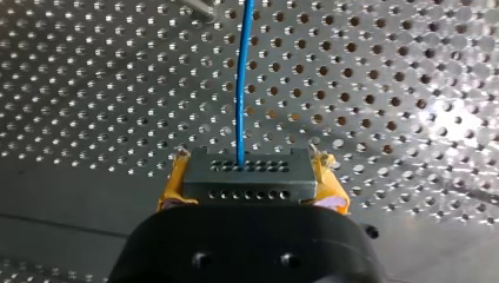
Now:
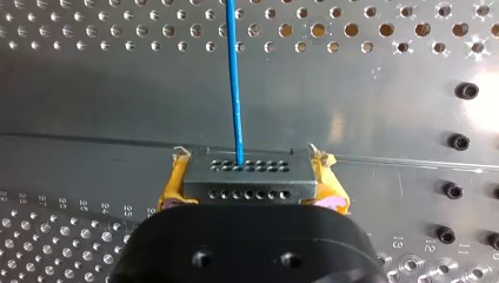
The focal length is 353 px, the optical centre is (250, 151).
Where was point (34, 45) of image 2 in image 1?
[38, 158]
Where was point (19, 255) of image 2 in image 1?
out of view
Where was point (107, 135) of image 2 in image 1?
[91, 228]
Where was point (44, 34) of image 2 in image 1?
[46, 152]
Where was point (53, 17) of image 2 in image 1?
[55, 141]
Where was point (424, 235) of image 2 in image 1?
out of view
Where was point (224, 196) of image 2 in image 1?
moved
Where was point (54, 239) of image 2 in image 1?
out of view
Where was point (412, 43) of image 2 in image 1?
hidden
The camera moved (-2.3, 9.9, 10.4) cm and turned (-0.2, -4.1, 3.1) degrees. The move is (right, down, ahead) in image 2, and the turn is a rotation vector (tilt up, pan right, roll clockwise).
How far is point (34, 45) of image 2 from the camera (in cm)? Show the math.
In image 1: (38, 158)
Lens distortion: small
Without the rotation = (38, 158) rotated by (0.2, 4.1, -3.1) degrees = (72, 167)
Disparity in y = 167 - 45 = 122 px
Pixels from centre = 167 - 151 = 16 px
Depth = (focal length × move down - pixels from centre × move ahead) / disparity = (353 × 9.9 - 16 × 10.4) / 122 = (3494.7 - 166.4) / 122 = 3328.3 / 122 = 27.3 cm
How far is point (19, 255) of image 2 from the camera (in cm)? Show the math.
In image 1: out of view, so can't triangulate
Estimated depth ≈ 31.6 cm
